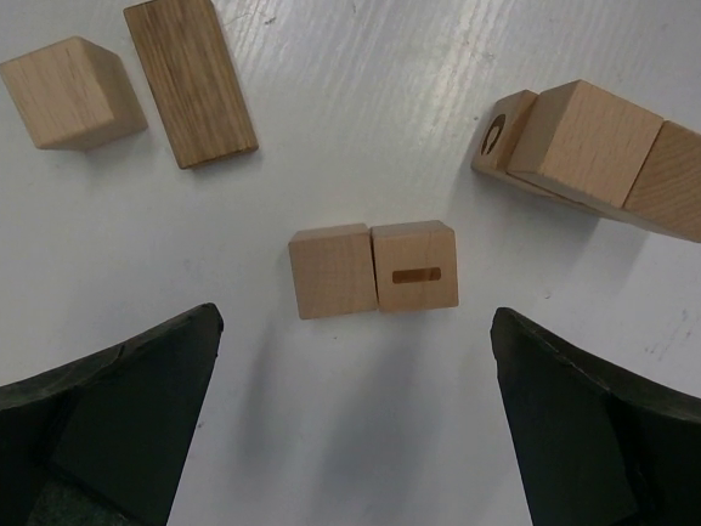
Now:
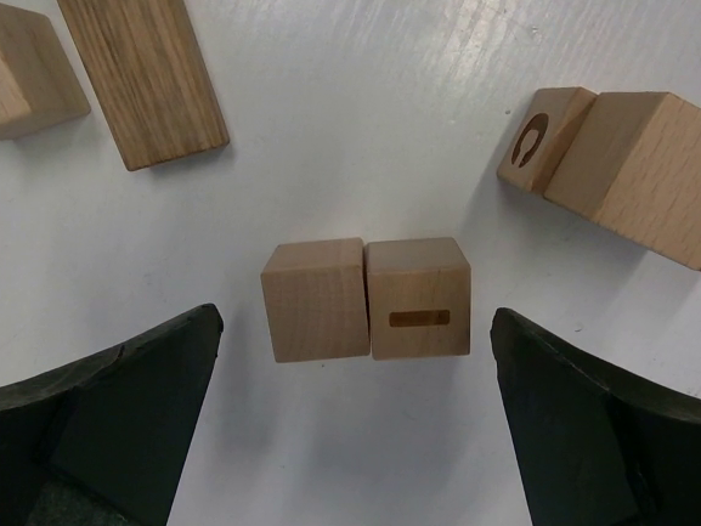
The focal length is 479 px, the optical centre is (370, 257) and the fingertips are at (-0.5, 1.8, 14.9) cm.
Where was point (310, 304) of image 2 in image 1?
[328, 267]
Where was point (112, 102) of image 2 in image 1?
[170, 115]
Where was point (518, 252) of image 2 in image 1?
[492, 232]
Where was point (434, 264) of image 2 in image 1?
[426, 230]
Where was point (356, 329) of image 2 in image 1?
[366, 286]
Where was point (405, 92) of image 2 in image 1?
[395, 105]
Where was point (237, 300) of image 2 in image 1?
[260, 281]
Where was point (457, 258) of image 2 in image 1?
[444, 227]
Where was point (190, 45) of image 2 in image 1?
[231, 71]
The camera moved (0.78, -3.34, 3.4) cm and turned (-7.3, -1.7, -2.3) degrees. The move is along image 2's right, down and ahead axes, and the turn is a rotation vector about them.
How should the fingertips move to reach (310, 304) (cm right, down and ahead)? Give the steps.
Match in image 1: (328, 267)
Lens distortion: small
With the camera's turn undone = (328, 267) rotated by (7.3, 1.7, 2.3) degrees = (343, 204)
Shift in y = 204 - 304 = -100 px
Pixels from centre = 204 - 257 = -53 px
Depth = (focal length * move down - pixels from centre * move ahead) / shift = (479 * (-3.34) - (-53) * 3.4) / (-100) = (-1599.86 - (-180.2)) / (-100) = -1419.66 / (-100) = 14.2 cm
Right of the camera = (x - centre x) * depth / focal length = (310 - 370) * 14.2 / 479 = -1.8 cm
Down from the camera = (y - centre y) * depth / focal length = (304 - 257) * 14.2 / 479 = 1.4 cm
Offset = (right, down, depth) - fingertips = (-1.8, 1.4, 14.2) - (-0.5, 1.8, 14.9) = (-1.3, -0.4, -0.7) cm
Would the fingertips close on that exact spot? yes
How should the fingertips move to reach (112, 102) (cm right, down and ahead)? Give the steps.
Match in image 1: (170, 115)
Lens distortion: small
With the camera's turn undone = (170, 115) rotated by (7.3, 1.7, 2.3) degrees = (185, 40)
Shift in x = 185 - 112 = 73 px
Pixels from centre = 185 - 370 = -185 px
Depth = (focal length * move right - pixels from centre * move ahead) / shift = (479 * 0.78 - (-185) * 3.4) / 73 = (373.62 - (-629)) / 73 = 1002.62 / 73 = 13.7 cm
Right of the camera = (x - centre x) * depth / focal length = (112 - 370) * 13.7 / 479 = -7.4 cm
Down from the camera = (y - centre y) * depth / focal length = (102 - 257) * 13.7 / 479 = -4.4 cm
Offset = (right, down, depth) - fingertips = (-7.4, -4.4, 13.7) - (-0.5, 1.8, 14.9) = (-6.9, -6.2, -1.2) cm
Would the fingertips close on that exact spot? no
